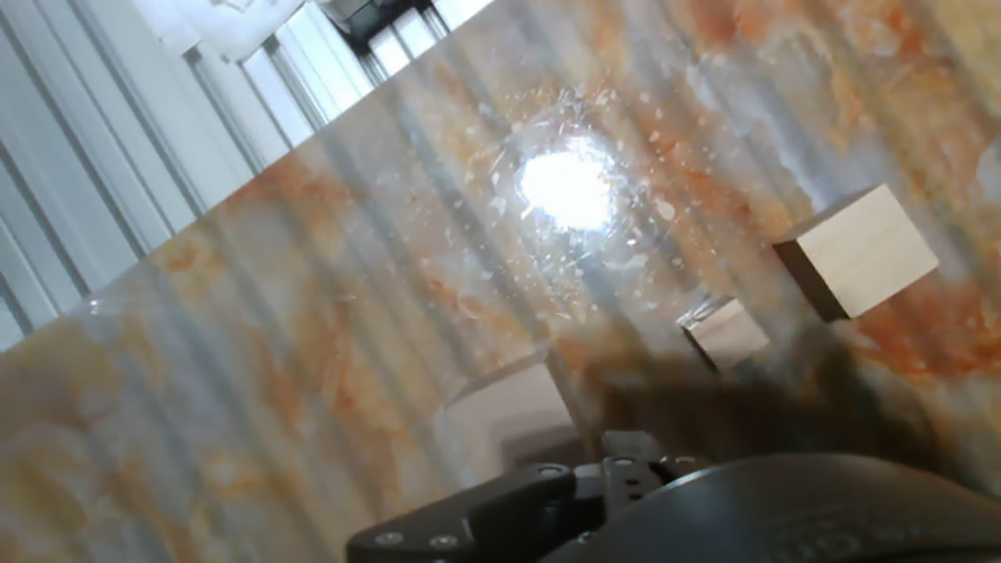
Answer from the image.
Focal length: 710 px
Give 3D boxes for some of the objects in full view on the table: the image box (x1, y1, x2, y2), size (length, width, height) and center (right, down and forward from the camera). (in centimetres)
- wooden block: [774, 185, 938, 321]; [5.6, 5.2, 4.8]; [18.0, -1.5, 37.1] cm
- wooden block: [679, 299, 770, 371]; [3.2, 3.1, 3.1]; [12.1, 2.8, 38.6] cm

